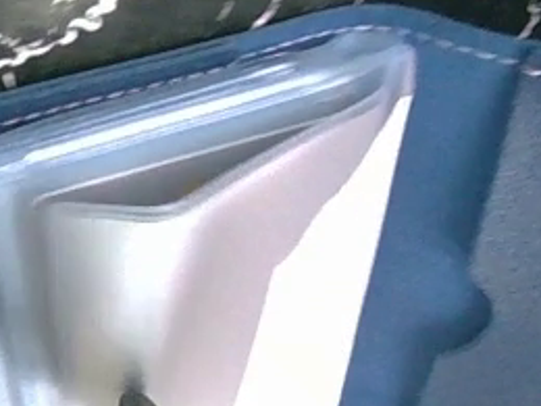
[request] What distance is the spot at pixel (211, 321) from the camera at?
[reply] 0.146 m.
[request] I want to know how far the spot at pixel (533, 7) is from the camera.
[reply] I'd say 0.157 m.
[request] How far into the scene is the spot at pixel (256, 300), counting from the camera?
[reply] Depth: 0.149 m.
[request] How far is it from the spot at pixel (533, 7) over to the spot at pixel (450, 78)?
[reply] Best guess: 0.028 m.
